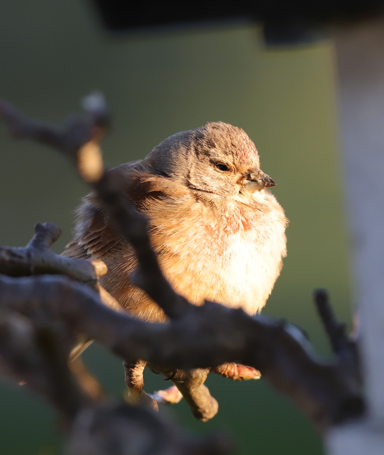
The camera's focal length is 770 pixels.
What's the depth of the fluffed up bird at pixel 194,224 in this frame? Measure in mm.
201mm
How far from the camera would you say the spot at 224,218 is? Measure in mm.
205mm
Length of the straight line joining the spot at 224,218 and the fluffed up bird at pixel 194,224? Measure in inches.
0.4in
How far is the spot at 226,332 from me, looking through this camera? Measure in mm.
130mm
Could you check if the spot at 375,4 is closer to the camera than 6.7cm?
no
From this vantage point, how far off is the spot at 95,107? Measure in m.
0.115m
